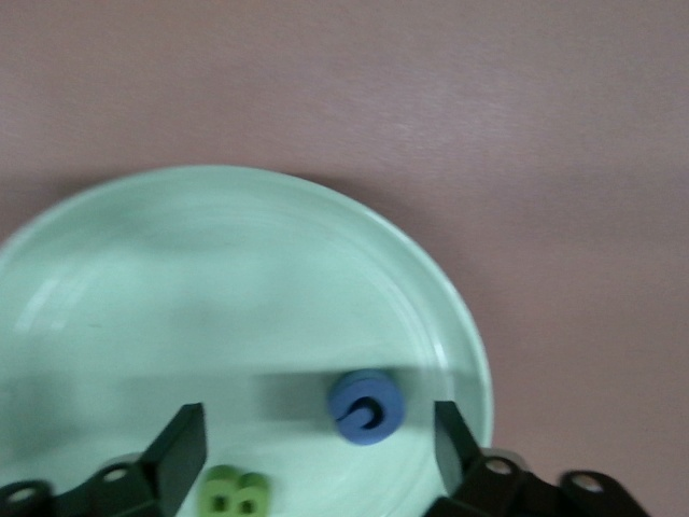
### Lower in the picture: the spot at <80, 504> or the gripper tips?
The spot at <80, 504>

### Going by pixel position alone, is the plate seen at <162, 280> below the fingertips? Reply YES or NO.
NO

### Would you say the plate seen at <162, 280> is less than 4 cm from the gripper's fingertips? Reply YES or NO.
NO

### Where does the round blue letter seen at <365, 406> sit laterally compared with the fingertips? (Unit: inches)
Right: 0.7 in

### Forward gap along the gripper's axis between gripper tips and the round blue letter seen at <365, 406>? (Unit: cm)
0.6 cm

